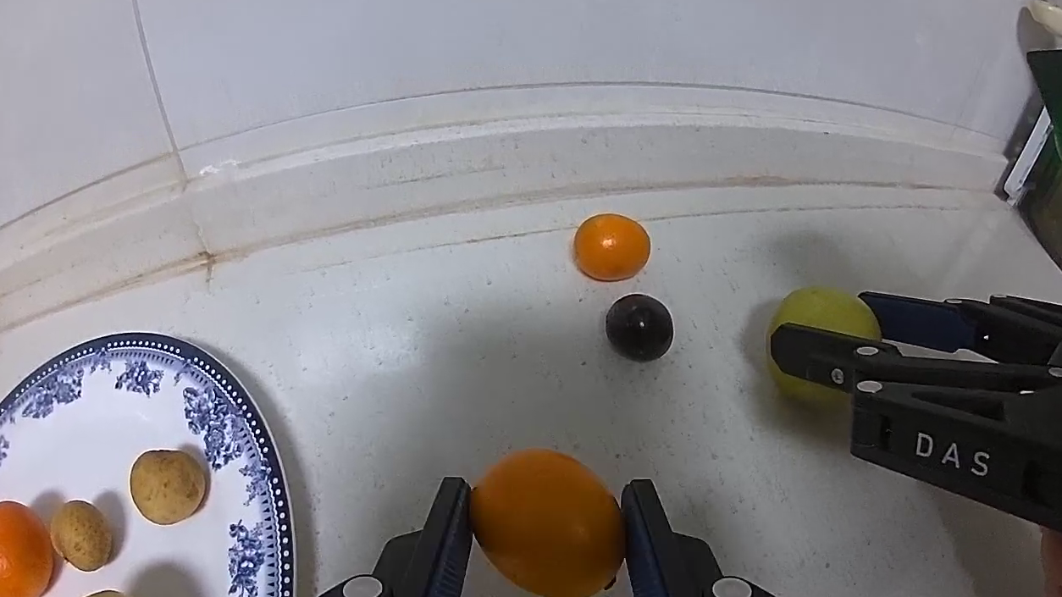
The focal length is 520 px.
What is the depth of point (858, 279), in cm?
25.9
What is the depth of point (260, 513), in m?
0.14
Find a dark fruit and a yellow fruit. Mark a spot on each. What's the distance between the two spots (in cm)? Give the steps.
Dark fruit: pixel (638, 326), depth ≈ 19.5 cm
Yellow fruit: pixel (822, 307), depth ≈ 17.8 cm
Offset across the image ≈ 7.1 cm
Depth offset = 19.5 - 17.8 = 1.7 cm
Total distance = sqrt(offset across the image^2 + depth offset^2) = sqrt(7.1^2 + 1.7^2) = 7.3 cm
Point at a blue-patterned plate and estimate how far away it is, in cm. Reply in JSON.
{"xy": [239, 548], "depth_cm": 13.8}
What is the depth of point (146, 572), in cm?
13.1
